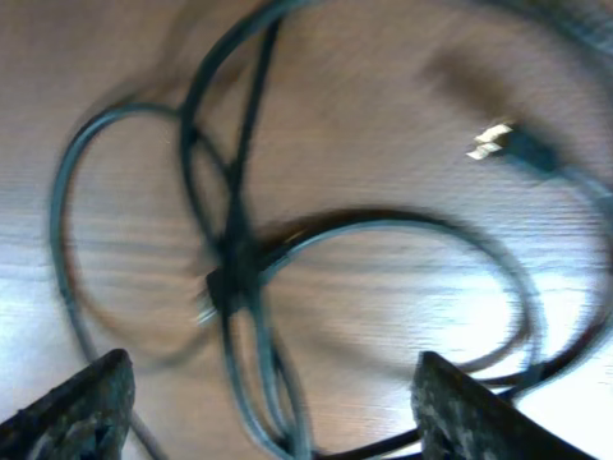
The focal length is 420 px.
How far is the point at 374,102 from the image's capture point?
161mm

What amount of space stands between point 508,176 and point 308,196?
0.079 metres

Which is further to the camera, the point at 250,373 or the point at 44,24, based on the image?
the point at 250,373

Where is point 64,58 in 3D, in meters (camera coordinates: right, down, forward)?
(-0.100, -0.071, 0.163)

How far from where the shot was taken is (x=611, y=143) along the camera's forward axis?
0.526ft

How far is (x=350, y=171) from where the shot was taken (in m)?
0.172

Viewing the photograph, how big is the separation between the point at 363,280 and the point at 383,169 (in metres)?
0.051

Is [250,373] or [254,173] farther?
[250,373]

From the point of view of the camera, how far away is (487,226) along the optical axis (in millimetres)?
176

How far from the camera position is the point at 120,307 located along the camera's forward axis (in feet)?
0.679

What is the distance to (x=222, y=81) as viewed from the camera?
0.162m

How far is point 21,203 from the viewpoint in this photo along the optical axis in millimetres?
190

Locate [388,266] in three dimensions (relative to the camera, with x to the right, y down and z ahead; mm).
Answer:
(36, 16, 186)

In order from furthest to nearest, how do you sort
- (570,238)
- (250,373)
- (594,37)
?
(250,373)
(570,238)
(594,37)

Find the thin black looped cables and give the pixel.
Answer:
(234, 261)

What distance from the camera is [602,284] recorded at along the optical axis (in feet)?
0.594

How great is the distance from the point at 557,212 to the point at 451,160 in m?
0.047

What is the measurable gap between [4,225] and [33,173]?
0.118 ft
